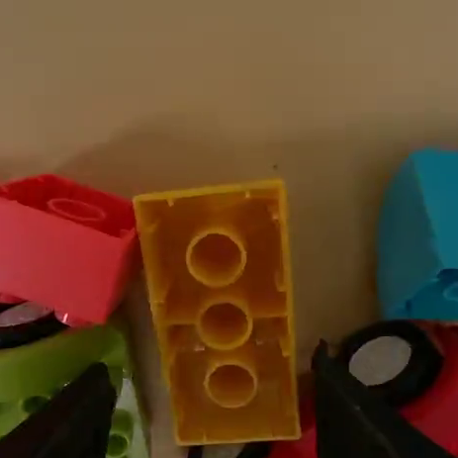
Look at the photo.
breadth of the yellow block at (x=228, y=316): 0.032 metres
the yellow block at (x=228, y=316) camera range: 0.094 metres
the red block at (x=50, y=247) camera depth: 0.077 metres
